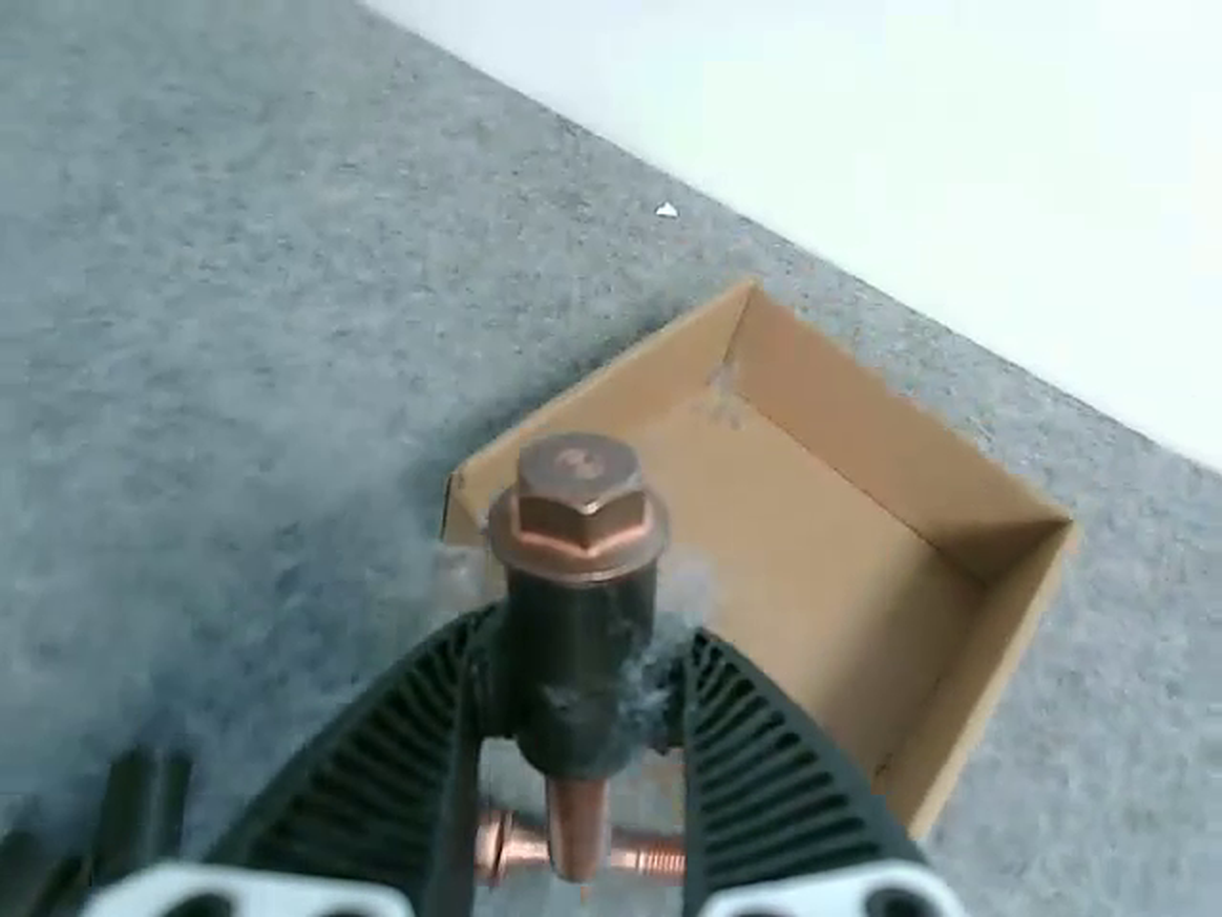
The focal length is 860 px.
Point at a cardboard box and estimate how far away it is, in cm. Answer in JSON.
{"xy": [884, 562], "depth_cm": 32.9}
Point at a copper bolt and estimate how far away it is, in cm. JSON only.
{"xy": [510, 845], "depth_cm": 22.1}
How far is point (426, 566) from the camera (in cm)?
28.0
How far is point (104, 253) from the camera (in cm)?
32.6
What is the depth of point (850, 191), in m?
0.429
